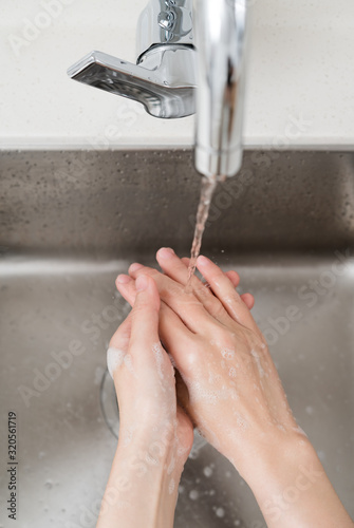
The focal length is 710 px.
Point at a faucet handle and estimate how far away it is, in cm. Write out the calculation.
Pixel: (146, 78)
Edges: (69, 68), (196, 86)
Apparent size = √((196 - 69)² + (86 - 68)²) = 128 px
Real size ≈ 9.1 cm
Depth = focal length · real size / apparent size = 710 · 9.1 / 128 = 50.5 cm
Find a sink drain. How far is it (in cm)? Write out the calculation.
Pixel: (114, 413)
Edges: (100, 397), (199, 451)
Apparent size = √((199 - 100)² + (451 - 397)²) = 113 px
Real size ≈ 9.3 cm
Depth = focal length · real size / apparent size = 710 · 9.3 / 113 = 58.4 cm
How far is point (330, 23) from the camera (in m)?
0.593
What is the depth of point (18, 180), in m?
0.581
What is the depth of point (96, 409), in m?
0.588
